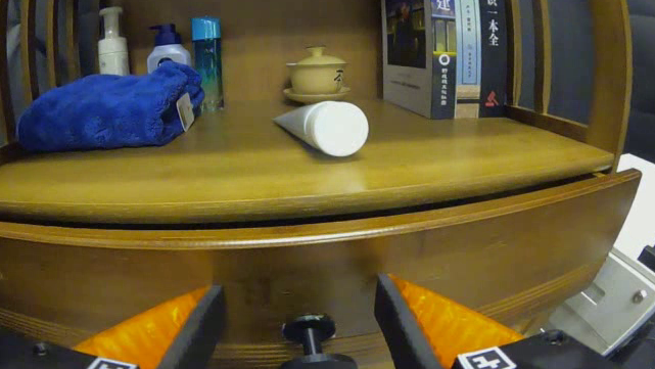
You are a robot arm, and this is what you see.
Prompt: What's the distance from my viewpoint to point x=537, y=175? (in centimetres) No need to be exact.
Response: It's about 19 centimetres away.

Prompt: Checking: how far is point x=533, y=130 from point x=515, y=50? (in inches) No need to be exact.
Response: It comes to 4 inches.

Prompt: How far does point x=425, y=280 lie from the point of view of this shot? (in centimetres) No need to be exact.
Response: The camera is 15 centimetres from point x=425, y=280.

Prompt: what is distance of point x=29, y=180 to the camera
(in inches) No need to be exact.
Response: Estimated at 7 inches.

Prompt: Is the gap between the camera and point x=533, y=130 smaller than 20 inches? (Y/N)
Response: Y

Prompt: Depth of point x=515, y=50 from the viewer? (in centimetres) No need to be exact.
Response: 31 centimetres, roughly.

